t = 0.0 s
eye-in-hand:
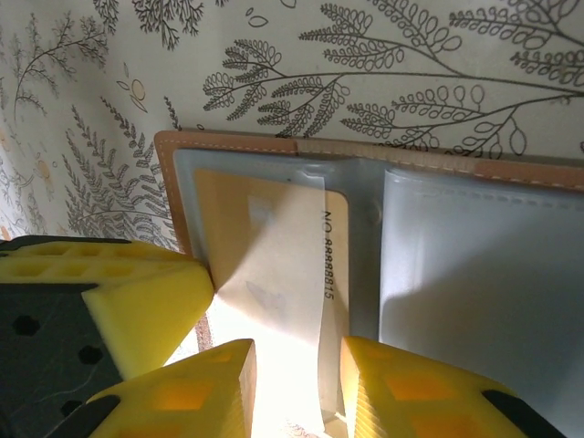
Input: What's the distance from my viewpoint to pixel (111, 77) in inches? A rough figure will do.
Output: 5
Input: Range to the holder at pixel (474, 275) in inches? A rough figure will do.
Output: 3
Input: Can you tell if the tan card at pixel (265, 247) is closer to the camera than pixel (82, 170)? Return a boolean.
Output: True
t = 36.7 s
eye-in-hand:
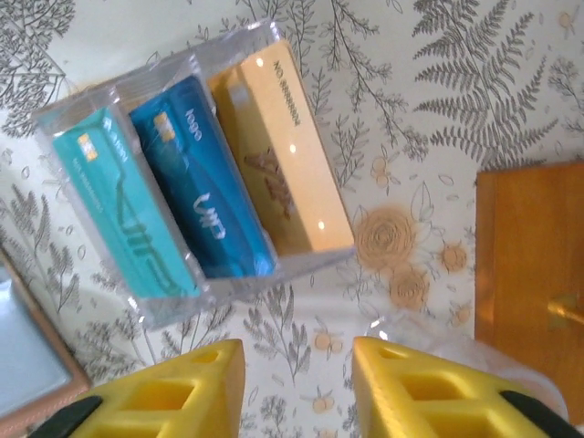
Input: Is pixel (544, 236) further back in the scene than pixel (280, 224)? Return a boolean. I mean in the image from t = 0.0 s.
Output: False
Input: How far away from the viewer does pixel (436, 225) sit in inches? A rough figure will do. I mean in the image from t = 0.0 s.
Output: 3
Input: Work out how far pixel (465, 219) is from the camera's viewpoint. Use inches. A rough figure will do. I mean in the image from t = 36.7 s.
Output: 10
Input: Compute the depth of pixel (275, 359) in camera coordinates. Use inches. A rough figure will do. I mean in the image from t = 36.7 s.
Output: 9
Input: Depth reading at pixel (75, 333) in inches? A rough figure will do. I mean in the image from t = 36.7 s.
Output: 8
